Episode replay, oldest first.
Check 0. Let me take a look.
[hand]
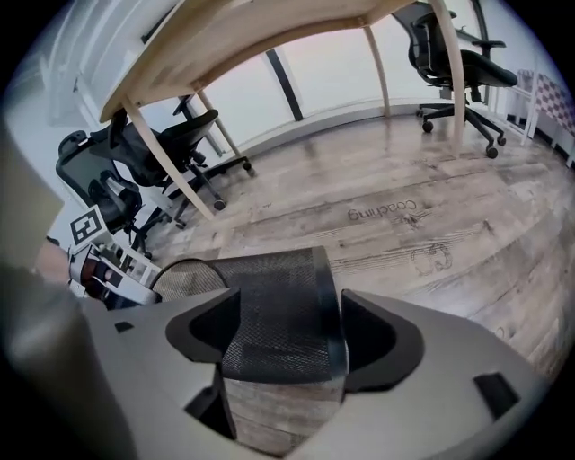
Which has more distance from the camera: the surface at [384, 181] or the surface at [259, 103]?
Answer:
surface at [259, 103]
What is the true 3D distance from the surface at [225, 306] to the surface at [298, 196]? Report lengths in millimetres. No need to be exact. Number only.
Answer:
477
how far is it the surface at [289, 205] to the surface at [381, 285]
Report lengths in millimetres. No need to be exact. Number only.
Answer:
377
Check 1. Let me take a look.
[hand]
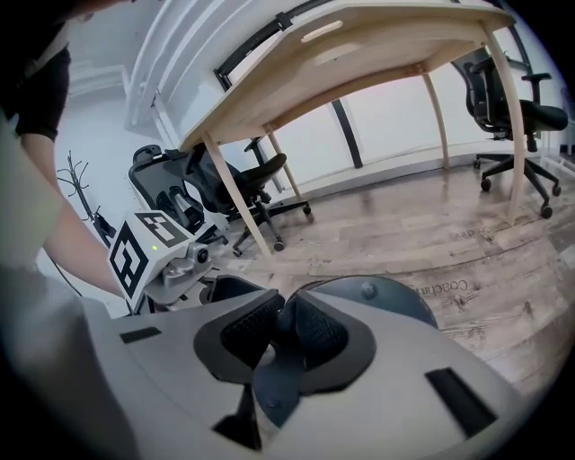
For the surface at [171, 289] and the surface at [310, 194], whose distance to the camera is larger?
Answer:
surface at [310, 194]
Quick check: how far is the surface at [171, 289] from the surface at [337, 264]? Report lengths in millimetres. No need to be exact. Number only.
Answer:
541
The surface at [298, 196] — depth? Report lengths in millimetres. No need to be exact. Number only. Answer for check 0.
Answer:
507
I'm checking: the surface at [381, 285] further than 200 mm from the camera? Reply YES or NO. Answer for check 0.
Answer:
YES
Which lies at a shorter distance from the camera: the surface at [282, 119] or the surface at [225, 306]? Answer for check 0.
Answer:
surface at [225, 306]
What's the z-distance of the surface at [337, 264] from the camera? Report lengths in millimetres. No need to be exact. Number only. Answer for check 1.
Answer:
529
